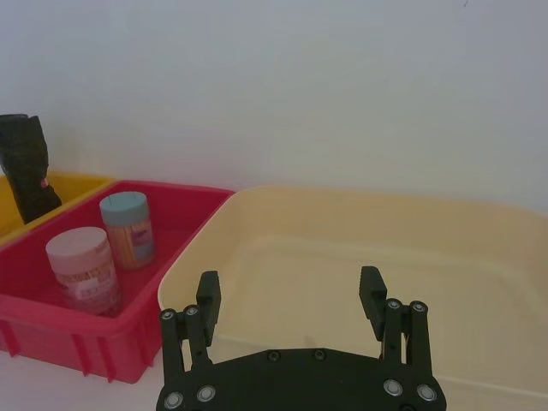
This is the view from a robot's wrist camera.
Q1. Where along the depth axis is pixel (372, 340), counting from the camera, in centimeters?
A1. 30.8 cm

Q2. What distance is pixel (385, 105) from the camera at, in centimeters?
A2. 38.1 cm

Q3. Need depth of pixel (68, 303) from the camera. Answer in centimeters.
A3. 30.9 cm

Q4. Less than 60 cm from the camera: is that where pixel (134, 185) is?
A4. Yes

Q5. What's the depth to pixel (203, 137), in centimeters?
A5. 44.4 cm

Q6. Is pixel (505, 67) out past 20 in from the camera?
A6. No

